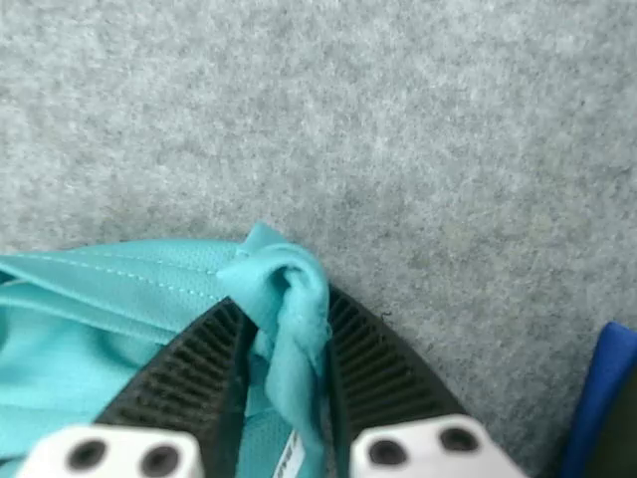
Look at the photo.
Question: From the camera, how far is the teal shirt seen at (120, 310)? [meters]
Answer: 0.12

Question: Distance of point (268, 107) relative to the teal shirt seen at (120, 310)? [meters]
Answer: 0.07

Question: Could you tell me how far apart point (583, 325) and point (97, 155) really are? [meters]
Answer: 0.15

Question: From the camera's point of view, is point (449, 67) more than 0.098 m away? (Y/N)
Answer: Y

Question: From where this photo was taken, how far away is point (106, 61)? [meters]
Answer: 0.13

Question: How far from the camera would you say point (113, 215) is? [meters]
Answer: 0.13

